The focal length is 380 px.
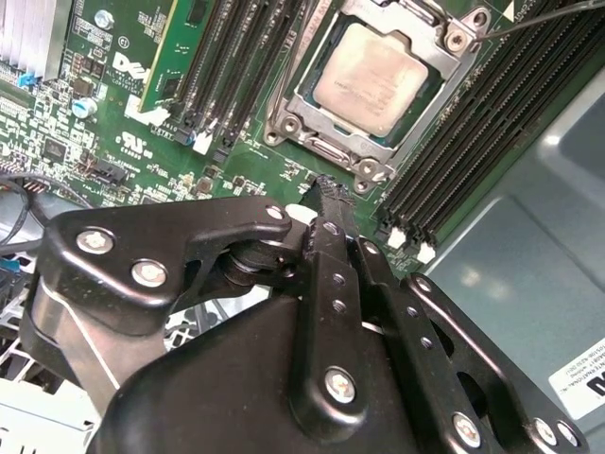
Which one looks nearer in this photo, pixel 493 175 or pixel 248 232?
pixel 248 232

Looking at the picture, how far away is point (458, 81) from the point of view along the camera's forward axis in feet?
0.582

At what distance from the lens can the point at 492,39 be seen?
0.551 ft

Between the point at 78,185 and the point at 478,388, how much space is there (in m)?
0.222

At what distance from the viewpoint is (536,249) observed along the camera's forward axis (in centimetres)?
16.4

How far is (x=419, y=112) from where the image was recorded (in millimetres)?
185

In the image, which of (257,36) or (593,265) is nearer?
(593,265)

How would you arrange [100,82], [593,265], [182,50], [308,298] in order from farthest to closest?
[100,82] > [182,50] > [593,265] > [308,298]

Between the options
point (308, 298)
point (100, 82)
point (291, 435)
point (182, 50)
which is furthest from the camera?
point (100, 82)

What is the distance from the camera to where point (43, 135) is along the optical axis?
0.201 m

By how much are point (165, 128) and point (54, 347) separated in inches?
5.78

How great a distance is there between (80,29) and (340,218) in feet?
0.498

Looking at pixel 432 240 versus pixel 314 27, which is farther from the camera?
pixel 432 240

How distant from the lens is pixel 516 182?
7.58 inches

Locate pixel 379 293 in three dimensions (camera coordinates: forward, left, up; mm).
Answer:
(99, -21, -18)

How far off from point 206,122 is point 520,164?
0.163 meters

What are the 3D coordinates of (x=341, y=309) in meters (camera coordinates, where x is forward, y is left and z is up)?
(0.083, -0.009, -0.019)

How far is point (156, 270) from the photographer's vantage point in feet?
0.232

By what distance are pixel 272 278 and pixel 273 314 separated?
0.113 feet

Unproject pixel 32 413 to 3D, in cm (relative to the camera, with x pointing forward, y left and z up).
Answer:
(19.7, 14.2, -10.0)

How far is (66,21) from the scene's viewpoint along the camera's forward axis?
170 mm

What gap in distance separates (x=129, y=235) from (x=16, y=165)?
0.190m

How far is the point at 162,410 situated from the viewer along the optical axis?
0.051m
